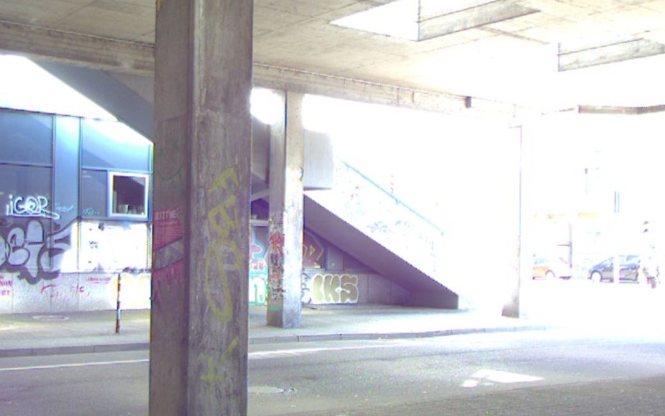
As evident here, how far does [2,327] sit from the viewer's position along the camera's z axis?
1308cm

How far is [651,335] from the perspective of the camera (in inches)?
628

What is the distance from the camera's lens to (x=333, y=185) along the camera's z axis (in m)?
19.2

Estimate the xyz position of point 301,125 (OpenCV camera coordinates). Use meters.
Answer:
(-0.70, -1.63, 17.22)

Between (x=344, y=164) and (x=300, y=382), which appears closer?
(x=300, y=382)

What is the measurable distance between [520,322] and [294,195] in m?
6.16

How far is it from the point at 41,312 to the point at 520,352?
8763mm

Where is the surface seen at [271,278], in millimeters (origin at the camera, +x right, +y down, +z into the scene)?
(-1218, 1319, 16070)

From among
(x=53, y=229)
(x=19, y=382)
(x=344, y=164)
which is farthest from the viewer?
(x=344, y=164)

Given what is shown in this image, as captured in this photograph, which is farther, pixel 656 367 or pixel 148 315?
pixel 656 367

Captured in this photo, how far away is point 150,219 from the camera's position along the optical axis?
546 cm

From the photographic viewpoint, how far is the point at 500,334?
50.7 ft

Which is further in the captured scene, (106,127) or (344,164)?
(344,164)

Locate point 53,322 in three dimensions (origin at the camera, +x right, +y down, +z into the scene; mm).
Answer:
(-4947, 1952, 13977)

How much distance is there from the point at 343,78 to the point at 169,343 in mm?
12451

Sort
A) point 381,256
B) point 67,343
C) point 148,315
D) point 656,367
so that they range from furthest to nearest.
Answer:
point 381,256, point 67,343, point 656,367, point 148,315

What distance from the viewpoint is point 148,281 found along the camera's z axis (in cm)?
543

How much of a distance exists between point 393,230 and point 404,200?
0.77m

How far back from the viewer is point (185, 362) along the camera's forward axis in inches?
202

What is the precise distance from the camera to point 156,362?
5.33m

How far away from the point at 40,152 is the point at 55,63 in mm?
2517

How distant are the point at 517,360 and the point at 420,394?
389cm

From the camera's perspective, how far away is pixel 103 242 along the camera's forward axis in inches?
682
